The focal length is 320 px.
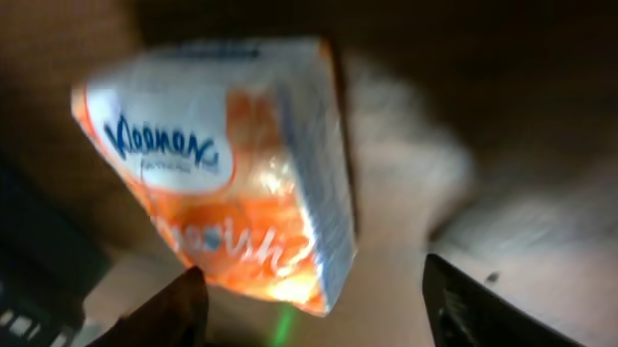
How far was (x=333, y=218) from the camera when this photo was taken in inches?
3.10

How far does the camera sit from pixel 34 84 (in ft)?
0.392

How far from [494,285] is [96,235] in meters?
0.220

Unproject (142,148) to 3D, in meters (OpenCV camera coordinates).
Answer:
(-0.035, -0.005, 0.067)

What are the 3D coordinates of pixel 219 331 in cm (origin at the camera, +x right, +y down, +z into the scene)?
(-6.9, 12.1, 24.5)

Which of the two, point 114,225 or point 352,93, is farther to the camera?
point 114,225

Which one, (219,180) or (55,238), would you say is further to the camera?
(55,238)

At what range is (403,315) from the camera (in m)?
0.131

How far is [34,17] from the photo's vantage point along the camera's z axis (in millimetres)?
96

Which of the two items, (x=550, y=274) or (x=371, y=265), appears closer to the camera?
(x=550, y=274)

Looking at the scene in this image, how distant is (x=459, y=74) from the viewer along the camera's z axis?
63mm

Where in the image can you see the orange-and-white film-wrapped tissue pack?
(231,163)

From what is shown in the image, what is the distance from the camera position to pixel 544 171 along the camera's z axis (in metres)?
0.070

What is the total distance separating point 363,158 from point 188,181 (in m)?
0.044

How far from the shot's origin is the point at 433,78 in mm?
66

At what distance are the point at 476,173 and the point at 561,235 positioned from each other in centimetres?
2.7

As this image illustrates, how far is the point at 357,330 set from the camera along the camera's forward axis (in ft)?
0.510

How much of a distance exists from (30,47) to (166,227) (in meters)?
0.082
